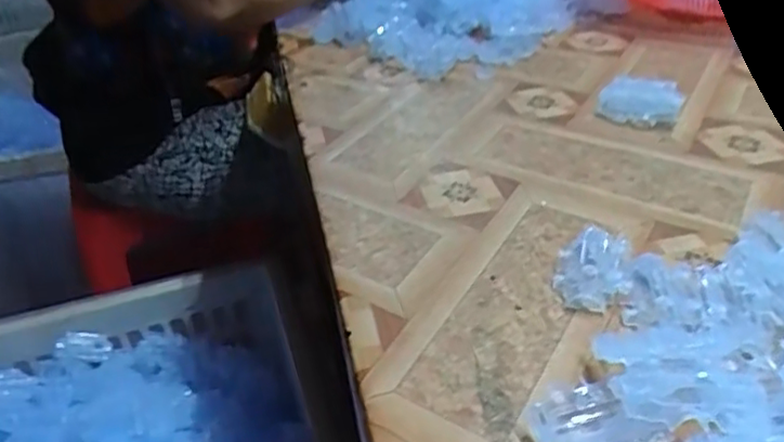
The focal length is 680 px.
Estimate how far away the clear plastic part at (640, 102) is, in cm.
57.8
